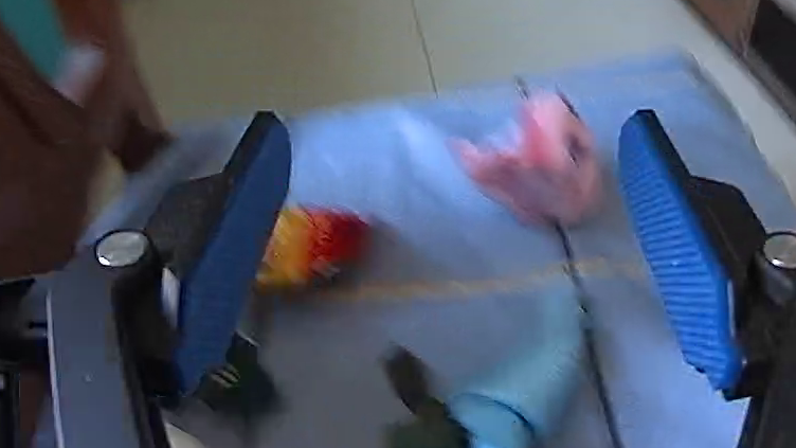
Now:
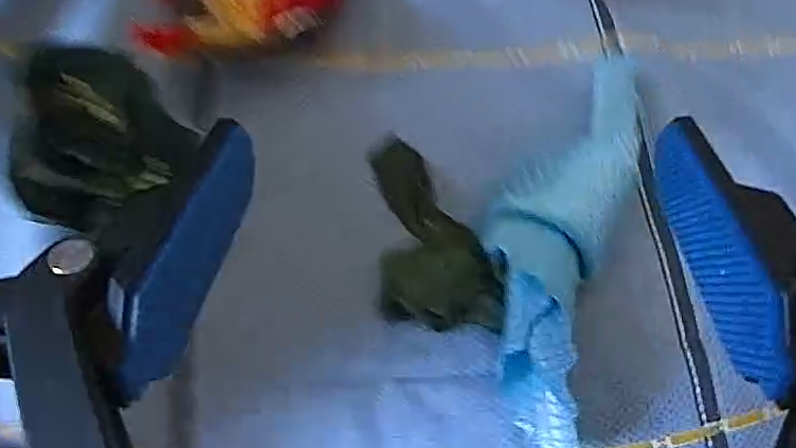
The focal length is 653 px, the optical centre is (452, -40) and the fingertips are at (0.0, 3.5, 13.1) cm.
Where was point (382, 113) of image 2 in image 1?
[391, 331]
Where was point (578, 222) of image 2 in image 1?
[529, 405]
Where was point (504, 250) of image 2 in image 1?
[469, 422]
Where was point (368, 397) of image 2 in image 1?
out of view
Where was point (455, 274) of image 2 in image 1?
[442, 439]
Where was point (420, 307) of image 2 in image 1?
out of view
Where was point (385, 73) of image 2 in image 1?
[395, 302]
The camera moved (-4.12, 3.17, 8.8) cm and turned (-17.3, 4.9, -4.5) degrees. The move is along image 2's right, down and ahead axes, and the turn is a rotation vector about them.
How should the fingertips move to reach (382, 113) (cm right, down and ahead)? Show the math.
In image 1: (391, 331)
Lens distortion: too large to triangulate
Depth ≈ 23.9 cm
Right of the camera = (x - centre x) · depth / focal length = (382 - 452) · 23.9 / 653 = -2.6 cm
Down from the camera = (y - centre y) · depth / focal length = (113 - (-40)) · 23.9 / 653 = 5.6 cm
Offset = (right, down, depth) - fingertips = (-2.6, 5.6, 23.9) - (0.0, 3.5, 13.1) = (-2.6, 2.1, 10.8) cm
Would the fingertips close on that exact spot? no
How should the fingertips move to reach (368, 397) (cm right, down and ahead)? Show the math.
In image 1: out of view, so can't triangulate
Depth ≈ 16.3 cm
Right of the camera ≈ -2.5 cm
Down from the camera ≈ 13.1 cm
Offset = (right, down, depth) - fingertips = (-2.5, 13.1, 16.3) - (0.0, 3.5, 13.1) = (-2.5, 9.6, 3.2) cm
Would the fingertips close on that exact spot? no
